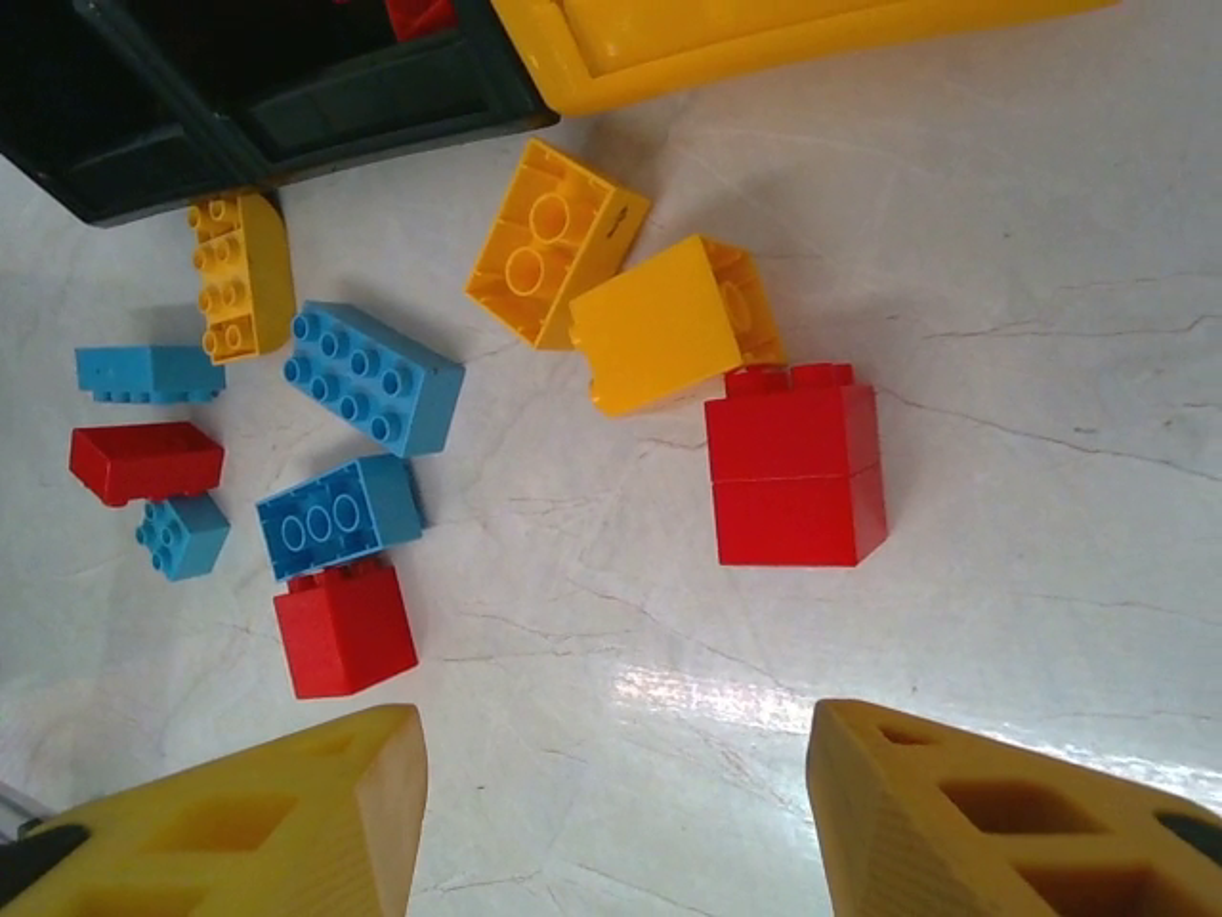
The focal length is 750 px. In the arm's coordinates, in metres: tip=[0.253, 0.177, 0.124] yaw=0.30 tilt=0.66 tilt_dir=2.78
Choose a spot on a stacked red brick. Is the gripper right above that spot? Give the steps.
Stacked red brick: pixel (797, 469)
Going straight down, the gripper lands at: (847, 568)
Gap right in the picture ≈ -0.003 m
Gap up in the picture ≈ 0.027 m
Picture right, in the arm's axes = (cos(yaw), sin(yaw)) = (cos(0.30), sin(0.30)) = (0.955, 0.296)
Picture up, in the arm's axes = (-sin(yaw), cos(yaw)) = (-0.296, 0.955)
Move = gap right * picture right + gap up * picture up = -0.003 * (0.955, 0.296) + 0.027 * (-0.296, 0.955) = (-0.011, 0.025) m
Goal = tip + move = (0.253, 0.177) + (-0.011, 0.025) = (0.242, 0.202) m
Distance to move = sqrt((-0.011)^2 + 0.025^2) = 0.027 m
Lined up (within 0.02 m)? 0.027 >= 0.02, so no
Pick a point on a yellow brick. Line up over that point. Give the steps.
Yellow brick: pixel (669, 321)
Going straight down, the gripper lands at: (847, 568)
Gap right in the picture ≈ -0.033 m
Gap up in the picture ≈ 0.060 m
Picture right, in the arm's axes = (cos(yaw), sin(yaw)) = (cos(0.30), sin(0.30)) = (0.955, 0.296)
Picture up, in the arm's axes = (-sin(yaw), cos(yaw)) = (-0.296, 0.955)
Move = gap right * picture right + gap up * picture up = -0.033 * (0.955, 0.296) + 0.060 * (-0.296, 0.955) = (-0.049, 0.048) m
Goal = tip + move = (0.253, 0.177) + (-0.049, 0.048) = (0.204, 0.225) m
Distance to move = sqrt((-0.049)^2 + 0.048^2) = 0.069 m
Lined up before moving (within 0.02 m)? 0.069 >= 0.02, so no
